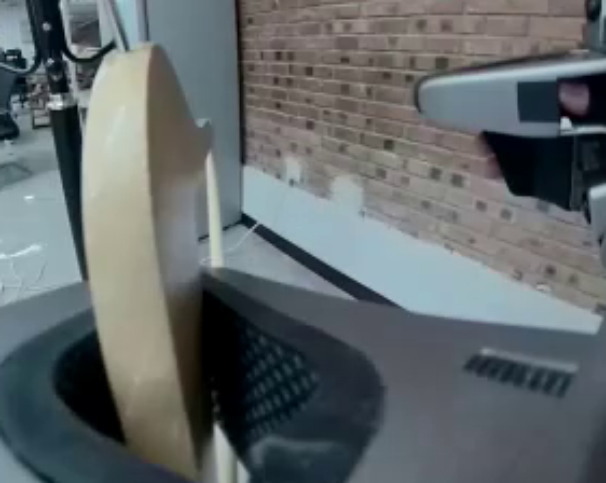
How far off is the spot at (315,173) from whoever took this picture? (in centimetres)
Around 146.5 cm
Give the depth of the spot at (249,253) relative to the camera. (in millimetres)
Around 1714 mm
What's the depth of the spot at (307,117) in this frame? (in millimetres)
Around 1360 mm
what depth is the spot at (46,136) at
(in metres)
Around 2.830 m
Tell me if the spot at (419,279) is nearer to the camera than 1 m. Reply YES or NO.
NO
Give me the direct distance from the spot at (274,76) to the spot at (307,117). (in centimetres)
Around 25.0 cm
